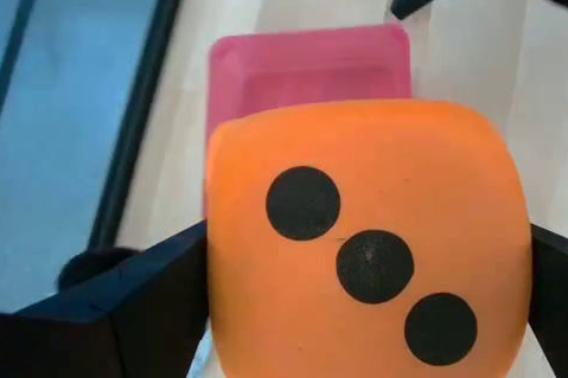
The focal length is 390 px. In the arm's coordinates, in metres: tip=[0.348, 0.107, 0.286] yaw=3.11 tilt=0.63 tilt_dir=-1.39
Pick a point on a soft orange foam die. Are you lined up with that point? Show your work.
Soft orange foam die: pixel (367, 270)
Where the gripper would land if it went straight down: (355, 235)
Offset right in the picture ≈ 0.003 m
Offset up in the picture ≈ -0.010 m
Picture right, in the arm's axes = (cos(yaw), sin(yaw)) = (cos(3.11), sin(3.11)) = (-1.000, 0.032)
Picture up, in the arm's axes = (-sin(yaw), cos(yaw)) = (-0.032, -1.000)
Move = offset right × picture right + offset up × picture up = 0.003 × (-1.000, 0.032) + (-0.010) × (-0.032, -1.000) = (-0.003, 0.010) m
New position = tip + move = (0.348, 0.107) + (-0.003, 0.010) = (0.345, 0.117) m
Distance to move = √((-0.003)² + 0.010²) = 0.010 m
Lined up (within 0.02 m)? 0.010 < 0.02, so yes
